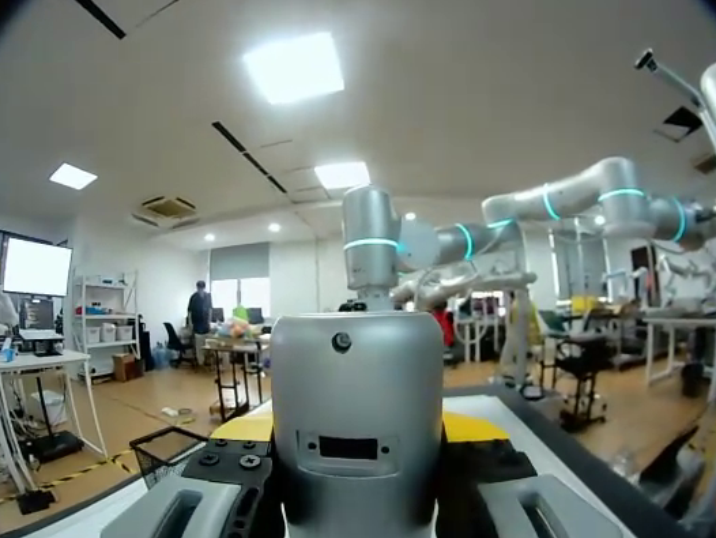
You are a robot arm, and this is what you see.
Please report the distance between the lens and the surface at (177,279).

It's roughly 5140 mm from the lens.

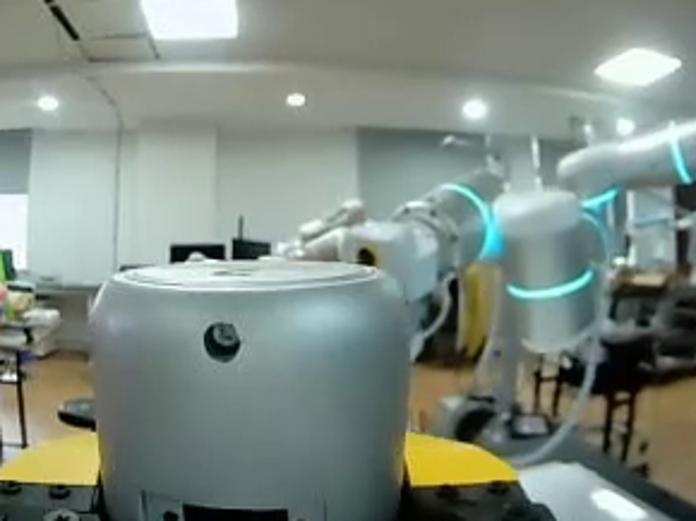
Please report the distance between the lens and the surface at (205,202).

It's roughly 4910 mm from the lens.

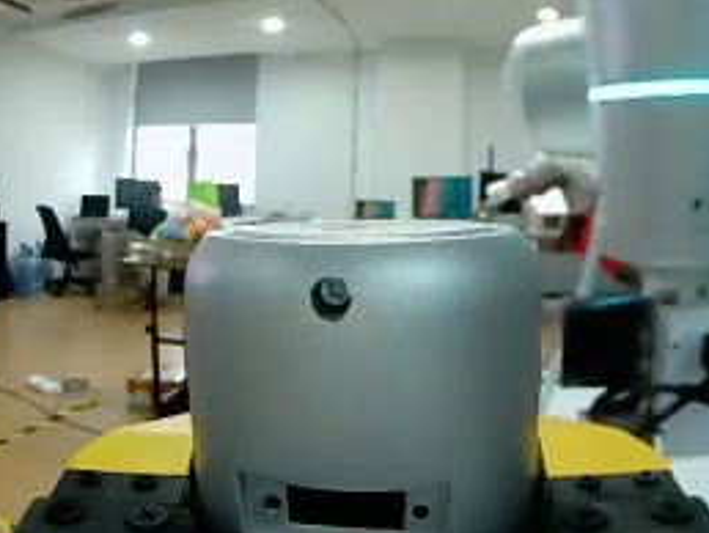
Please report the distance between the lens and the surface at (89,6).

It's roughly 4274 mm from the lens.

